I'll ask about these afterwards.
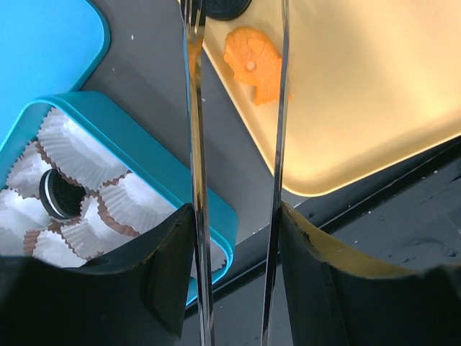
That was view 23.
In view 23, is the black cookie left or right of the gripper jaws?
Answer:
left
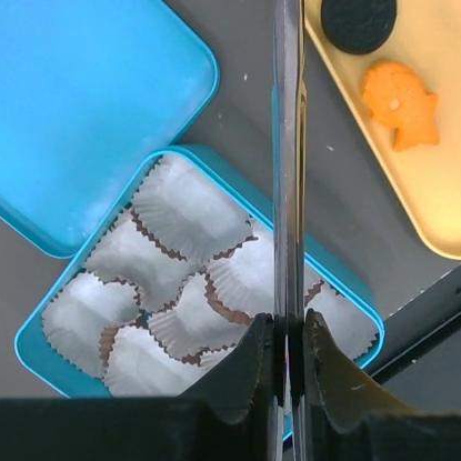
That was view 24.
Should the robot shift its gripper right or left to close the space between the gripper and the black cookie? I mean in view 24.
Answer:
right
